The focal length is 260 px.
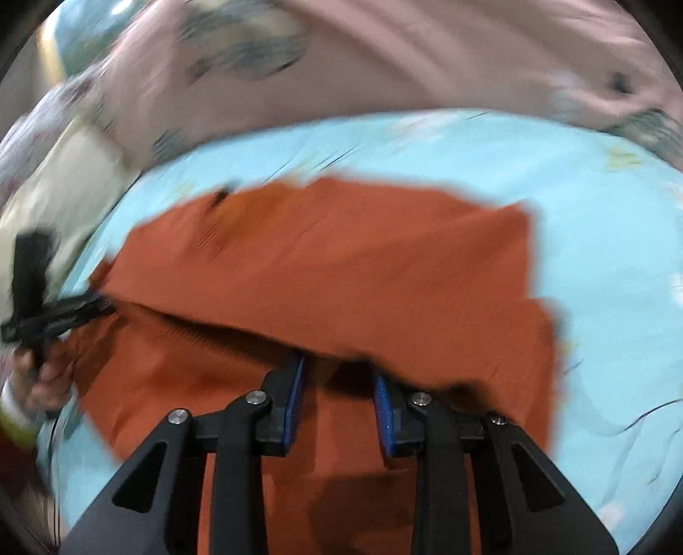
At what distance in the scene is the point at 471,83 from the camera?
0.644 ft

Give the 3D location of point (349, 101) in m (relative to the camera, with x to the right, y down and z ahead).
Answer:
(0.015, -0.218, 0.265)

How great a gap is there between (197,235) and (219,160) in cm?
16.6

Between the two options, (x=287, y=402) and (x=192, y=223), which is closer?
(x=287, y=402)

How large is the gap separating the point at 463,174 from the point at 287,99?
24.6 centimetres

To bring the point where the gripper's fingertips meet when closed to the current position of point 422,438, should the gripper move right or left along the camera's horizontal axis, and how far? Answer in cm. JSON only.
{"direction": "right", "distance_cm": 2.4}

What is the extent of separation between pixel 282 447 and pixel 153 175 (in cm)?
59.0

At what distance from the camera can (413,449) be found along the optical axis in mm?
65

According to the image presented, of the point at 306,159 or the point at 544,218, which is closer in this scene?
the point at 544,218

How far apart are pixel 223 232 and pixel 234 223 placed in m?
0.01

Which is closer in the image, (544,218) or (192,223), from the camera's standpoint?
(544,218)

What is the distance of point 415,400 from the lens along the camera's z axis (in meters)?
0.08

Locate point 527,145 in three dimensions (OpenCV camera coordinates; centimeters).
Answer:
(18.2, -13.1, 17.8)

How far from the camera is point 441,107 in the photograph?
23.1cm

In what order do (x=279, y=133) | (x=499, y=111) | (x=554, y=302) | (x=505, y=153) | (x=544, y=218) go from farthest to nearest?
(x=279, y=133), (x=499, y=111), (x=505, y=153), (x=544, y=218), (x=554, y=302)

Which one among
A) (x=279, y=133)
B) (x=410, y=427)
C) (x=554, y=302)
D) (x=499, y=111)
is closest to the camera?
(x=410, y=427)

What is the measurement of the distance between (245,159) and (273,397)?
0.32 meters

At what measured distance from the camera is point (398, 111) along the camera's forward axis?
0.25 metres

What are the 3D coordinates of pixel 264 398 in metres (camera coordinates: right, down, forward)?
(-0.024, 0.038, 0.078)

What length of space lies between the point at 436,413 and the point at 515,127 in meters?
0.28

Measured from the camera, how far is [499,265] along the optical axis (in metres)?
0.12

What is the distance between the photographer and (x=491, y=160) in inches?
7.27

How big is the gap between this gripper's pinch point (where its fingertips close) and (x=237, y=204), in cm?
18.5

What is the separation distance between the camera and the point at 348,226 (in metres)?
0.18

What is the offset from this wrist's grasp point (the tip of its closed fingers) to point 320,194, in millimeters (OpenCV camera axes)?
(-15, -110, 80)

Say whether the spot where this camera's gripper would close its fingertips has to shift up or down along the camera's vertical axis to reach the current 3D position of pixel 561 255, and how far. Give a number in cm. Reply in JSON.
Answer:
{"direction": "up", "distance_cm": 5.4}

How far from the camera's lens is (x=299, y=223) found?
200mm
